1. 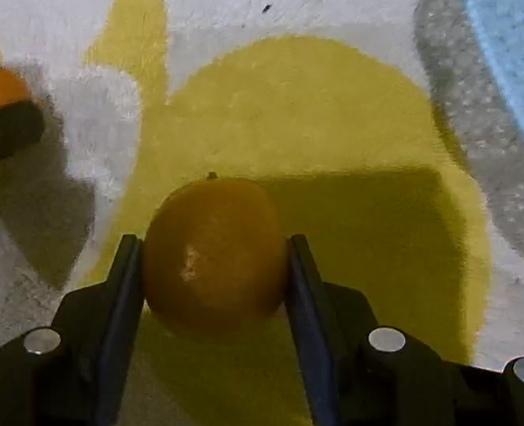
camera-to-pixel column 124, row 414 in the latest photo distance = 17.5 cm
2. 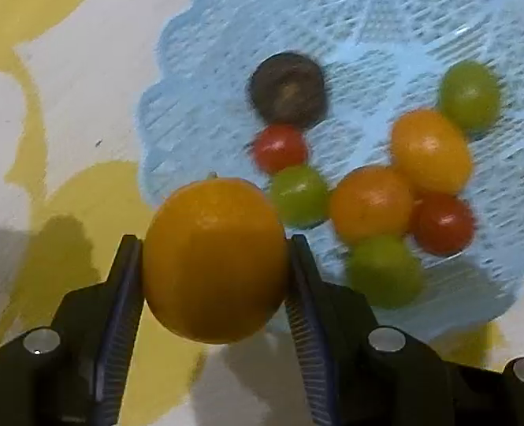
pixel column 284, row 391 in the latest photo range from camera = 22.6 cm
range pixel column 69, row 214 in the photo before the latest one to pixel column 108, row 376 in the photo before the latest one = 12.5 cm
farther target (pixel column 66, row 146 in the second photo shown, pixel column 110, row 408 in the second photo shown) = pixel column 66, row 146 in the second photo shown
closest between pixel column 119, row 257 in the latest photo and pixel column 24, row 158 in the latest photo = pixel column 119, row 257 in the latest photo
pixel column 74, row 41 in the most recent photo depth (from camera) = 33.2 cm
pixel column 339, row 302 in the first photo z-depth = 10.0 cm
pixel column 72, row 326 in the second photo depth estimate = 8.7 cm
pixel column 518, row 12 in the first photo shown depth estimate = 13.8 cm
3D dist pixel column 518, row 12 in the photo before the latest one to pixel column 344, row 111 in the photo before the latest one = 7.3 cm
